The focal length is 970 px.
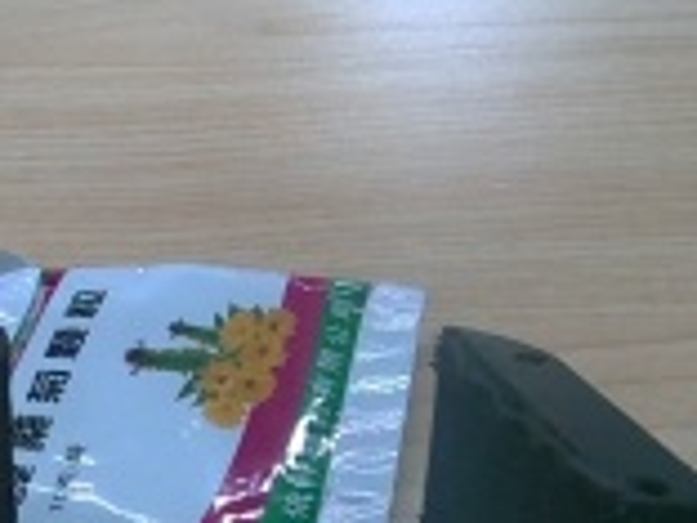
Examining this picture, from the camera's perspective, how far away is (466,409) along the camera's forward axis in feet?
0.32

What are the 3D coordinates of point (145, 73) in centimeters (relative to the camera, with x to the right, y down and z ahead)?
(-4.9, -4.5, 23.2)

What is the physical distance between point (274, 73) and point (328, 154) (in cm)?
3.1

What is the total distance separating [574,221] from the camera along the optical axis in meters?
0.20

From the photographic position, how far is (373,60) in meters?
0.23

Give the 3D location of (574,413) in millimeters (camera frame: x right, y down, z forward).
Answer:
(18, 13, 87)

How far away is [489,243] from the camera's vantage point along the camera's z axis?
0.632ft

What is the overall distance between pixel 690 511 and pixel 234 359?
97 millimetres

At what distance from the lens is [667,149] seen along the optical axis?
0.21 m

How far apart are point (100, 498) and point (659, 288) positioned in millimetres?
104

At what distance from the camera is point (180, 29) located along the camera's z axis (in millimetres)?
243

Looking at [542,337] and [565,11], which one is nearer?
[542,337]

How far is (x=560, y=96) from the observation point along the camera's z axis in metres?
0.22

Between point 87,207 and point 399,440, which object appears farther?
point 87,207

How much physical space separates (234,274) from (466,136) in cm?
6.5

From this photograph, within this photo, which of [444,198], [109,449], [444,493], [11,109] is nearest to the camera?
[444,493]

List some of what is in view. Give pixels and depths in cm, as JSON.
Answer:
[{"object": "sachet", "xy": [194, 467], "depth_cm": 14.9}]

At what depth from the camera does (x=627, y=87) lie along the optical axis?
0.22 meters
